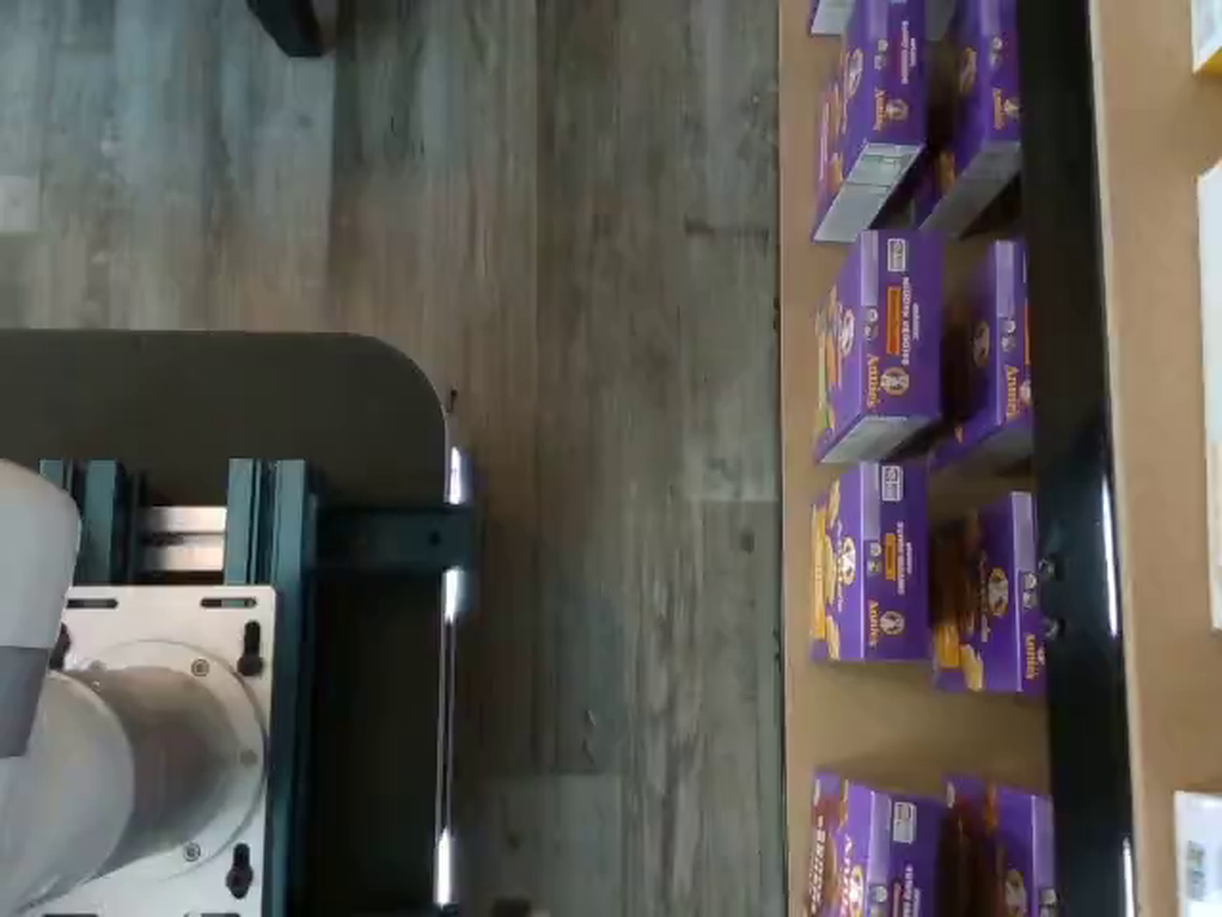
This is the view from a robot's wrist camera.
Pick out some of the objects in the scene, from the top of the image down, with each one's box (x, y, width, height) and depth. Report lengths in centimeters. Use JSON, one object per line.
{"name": "purple box", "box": [813, 0, 113, 243], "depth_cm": 84.5}
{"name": "purple box", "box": [922, 0, 100, 237], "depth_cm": 87.6}
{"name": "purple box", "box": [815, 231, 128, 231], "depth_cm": 81.8}
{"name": "purple box", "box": [932, 241, 101, 231], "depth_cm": 84.5}
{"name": "purple box", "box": [811, 462, 119, 199], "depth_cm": 79.7}
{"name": "purple box", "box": [930, 493, 114, 202], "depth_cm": 85.0}
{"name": "purple box", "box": [806, 772, 139, 145], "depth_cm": 76.3}
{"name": "purple box", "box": [939, 776, 119, 141], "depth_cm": 82.3}

